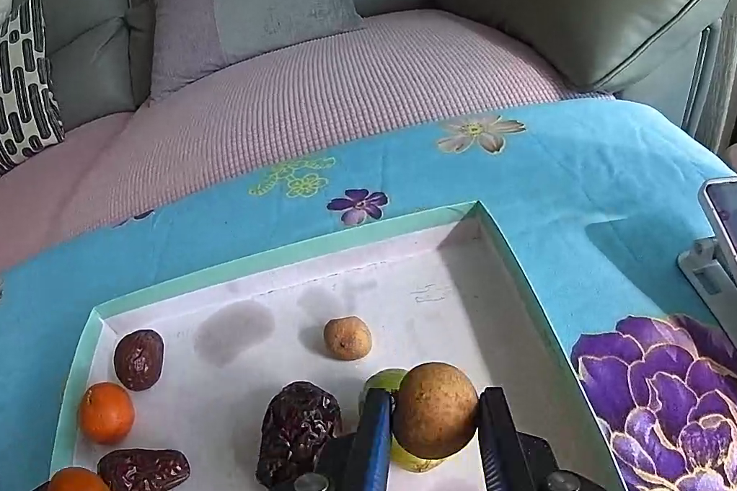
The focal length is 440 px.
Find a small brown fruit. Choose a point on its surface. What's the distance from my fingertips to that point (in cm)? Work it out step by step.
Where the fingertips would meet: pixel (433, 409), depth ≈ 12.9 cm
Small brown fruit: pixel (347, 336), depth ≈ 22.7 cm
Forward = object depth − fingertip depth = 22.7 − 12.9 = 9.8 cm
Right of the fingertips ≈ -4.4 cm
Down from the fingertips ≈ -1.1 cm
Distance = √(forward² + right² + down²) = √(9.8² + (-4.4)² + (-1.1)²) = 10.8 cm
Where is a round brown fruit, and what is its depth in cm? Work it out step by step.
Location: (435, 422)
Edge pixels: (433, 459), (438, 361)
Apparent size = √((438 − 433)² + (459 − 361)²) = 98 px
True size ≈ 2.6 cm
Distance = focal length × true size / apparent size = 440 × 2.6 / 98 = 11.7 cm
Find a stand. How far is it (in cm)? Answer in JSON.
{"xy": [723, 298], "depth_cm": 22.8}
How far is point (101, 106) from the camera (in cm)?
73.8
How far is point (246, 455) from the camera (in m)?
0.204
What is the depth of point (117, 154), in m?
0.500
